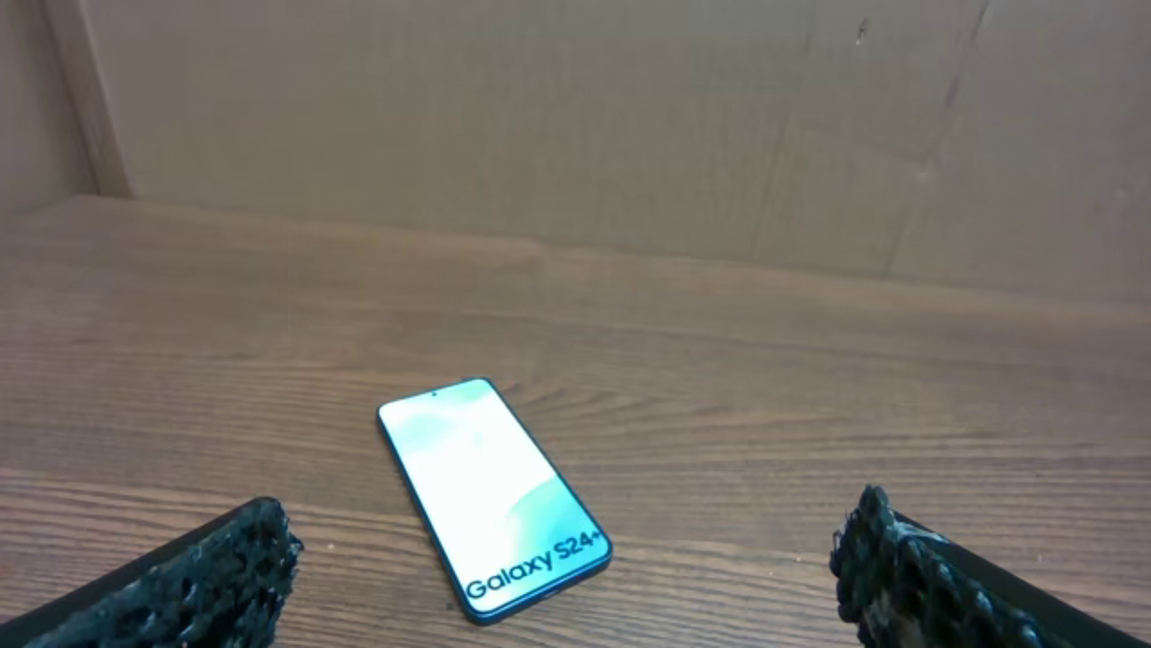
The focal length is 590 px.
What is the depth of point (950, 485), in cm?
35.3
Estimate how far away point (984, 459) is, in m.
0.38
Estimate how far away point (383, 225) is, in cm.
62.2
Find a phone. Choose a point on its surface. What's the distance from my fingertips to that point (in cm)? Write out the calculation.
Where the fingertips would meet: at (571, 532), depth ≈ 9.5 cm
Phone: at (517, 533), depth ≈ 28.5 cm
Forward = object depth - fingertip depth = 28.5 - 9.5 = 19.0 cm
Right of the fingertips ≈ -2.9 cm
Down from the fingertips ≈ 6.8 cm
Total distance = √(forward² + right² + down²) = √(19.0² + (-2.9)² + 6.8²) = 20.4 cm
